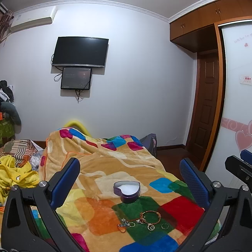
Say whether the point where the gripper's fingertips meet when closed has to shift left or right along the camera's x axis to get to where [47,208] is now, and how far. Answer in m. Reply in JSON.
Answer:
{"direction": "left", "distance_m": 0.050}

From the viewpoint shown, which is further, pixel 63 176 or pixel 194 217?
pixel 194 217

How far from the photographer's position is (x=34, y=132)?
1367mm

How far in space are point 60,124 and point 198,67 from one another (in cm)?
257.6

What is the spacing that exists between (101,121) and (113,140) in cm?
70.0

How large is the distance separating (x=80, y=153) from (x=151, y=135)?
4.070ft

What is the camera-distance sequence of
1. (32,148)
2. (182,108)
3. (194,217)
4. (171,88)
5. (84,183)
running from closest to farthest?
(194,217)
(84,183)
(32,148)
(171,88)
(182,108)

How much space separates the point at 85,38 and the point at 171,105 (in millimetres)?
1736

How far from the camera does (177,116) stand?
81.13 inches

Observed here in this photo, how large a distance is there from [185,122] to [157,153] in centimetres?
86.9

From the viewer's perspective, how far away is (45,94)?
130.2 cm

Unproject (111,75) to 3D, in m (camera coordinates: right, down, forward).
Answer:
(-0.206, -0.689, 1.524)

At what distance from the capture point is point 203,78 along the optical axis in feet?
5.67

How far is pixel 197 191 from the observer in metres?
0.07

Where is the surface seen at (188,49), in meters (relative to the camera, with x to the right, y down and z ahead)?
(1.201, -1.491, 1.736)

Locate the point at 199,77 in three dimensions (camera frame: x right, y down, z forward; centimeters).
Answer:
(138.7, -92.3, 180.6)

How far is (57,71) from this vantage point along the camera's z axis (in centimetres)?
128.2

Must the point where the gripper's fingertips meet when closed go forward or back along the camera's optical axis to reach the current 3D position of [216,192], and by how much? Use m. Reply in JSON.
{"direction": "back", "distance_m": 0.076}

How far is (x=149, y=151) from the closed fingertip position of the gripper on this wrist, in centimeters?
159.0

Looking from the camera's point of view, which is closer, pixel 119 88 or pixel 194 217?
pixel 194 217

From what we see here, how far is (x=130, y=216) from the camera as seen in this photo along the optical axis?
0.927 ft

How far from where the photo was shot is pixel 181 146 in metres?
2.29

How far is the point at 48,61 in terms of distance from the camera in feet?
3.89

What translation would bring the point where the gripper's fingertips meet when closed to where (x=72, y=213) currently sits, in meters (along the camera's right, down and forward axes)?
(-0.151, 0.203, 0.104)

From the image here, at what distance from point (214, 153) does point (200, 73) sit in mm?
1551

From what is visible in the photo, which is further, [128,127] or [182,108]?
[182,108]

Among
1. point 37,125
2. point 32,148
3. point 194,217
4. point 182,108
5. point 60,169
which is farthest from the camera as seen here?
point 182,108
